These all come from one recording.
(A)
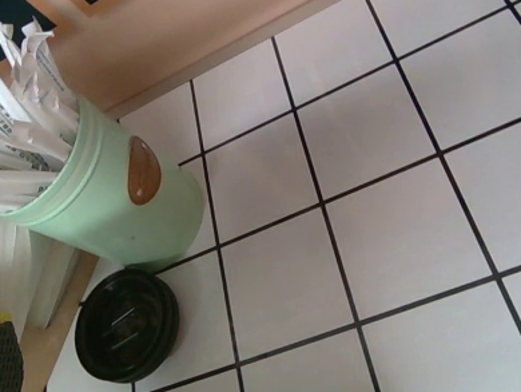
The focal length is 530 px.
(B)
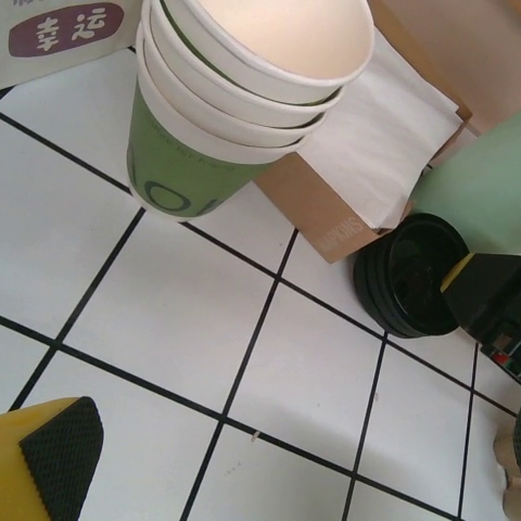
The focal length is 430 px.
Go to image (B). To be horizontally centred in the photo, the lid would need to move left.
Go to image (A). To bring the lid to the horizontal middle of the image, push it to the right.
